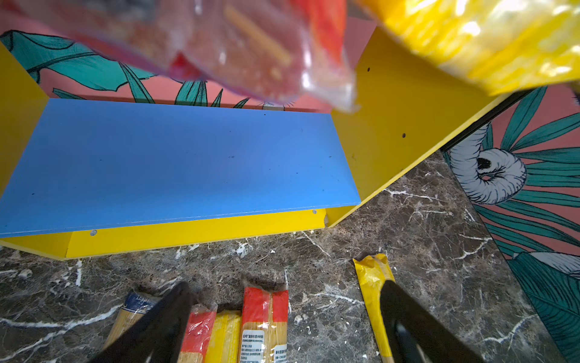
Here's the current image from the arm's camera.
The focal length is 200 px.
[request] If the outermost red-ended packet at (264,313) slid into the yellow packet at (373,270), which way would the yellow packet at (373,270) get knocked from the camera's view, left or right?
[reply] right
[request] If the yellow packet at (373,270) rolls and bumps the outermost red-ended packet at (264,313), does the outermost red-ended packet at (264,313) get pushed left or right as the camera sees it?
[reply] left
